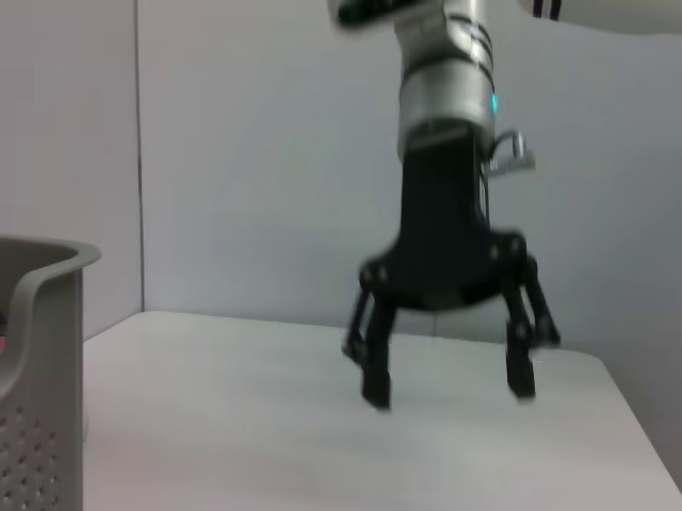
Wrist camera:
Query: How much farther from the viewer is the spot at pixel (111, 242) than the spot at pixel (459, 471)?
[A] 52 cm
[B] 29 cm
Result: B
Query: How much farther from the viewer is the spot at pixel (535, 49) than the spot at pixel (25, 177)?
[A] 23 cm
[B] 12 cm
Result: B
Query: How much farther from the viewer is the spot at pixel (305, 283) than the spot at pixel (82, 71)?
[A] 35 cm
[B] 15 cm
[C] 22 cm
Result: B
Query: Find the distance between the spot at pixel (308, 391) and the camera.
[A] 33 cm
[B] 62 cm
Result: B
